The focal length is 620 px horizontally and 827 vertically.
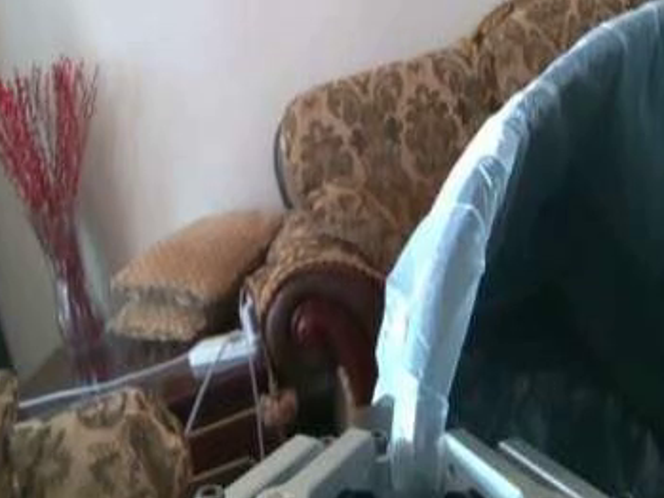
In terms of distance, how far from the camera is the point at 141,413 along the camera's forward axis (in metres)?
1.04

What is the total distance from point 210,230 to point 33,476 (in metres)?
1.08

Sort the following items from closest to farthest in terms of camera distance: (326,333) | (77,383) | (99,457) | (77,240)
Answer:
(99,457), (326,333), (77,383), (77,240)

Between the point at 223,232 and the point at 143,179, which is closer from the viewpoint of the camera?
the point at 223,232

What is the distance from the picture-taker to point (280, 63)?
230.9 cm

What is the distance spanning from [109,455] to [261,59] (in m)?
1.52

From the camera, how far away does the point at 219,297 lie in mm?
1809

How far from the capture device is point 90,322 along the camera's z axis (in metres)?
2.19

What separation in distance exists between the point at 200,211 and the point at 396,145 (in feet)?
2.59

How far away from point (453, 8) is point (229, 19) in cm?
84.6

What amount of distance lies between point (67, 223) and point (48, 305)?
0.33 m

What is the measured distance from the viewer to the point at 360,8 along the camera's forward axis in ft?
7.54

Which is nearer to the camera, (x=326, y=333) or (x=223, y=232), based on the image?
(x=326, y=333)

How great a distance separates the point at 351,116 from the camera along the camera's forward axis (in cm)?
205.1

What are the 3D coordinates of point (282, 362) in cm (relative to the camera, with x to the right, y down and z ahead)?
(-11.8, 20.5, 153.2)

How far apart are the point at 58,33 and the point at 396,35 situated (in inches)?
48.73

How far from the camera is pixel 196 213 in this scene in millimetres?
2358

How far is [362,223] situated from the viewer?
1.66 meters

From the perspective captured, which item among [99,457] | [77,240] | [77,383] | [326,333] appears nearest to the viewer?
[99,457]

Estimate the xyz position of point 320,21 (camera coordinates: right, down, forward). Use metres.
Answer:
(-0.039, -0.641, 2.297)

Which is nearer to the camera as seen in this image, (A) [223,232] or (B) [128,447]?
(B) [128,447]

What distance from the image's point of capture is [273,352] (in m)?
1.53

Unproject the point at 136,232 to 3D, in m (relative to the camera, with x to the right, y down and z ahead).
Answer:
(-0.729, -0.049, 2.358)
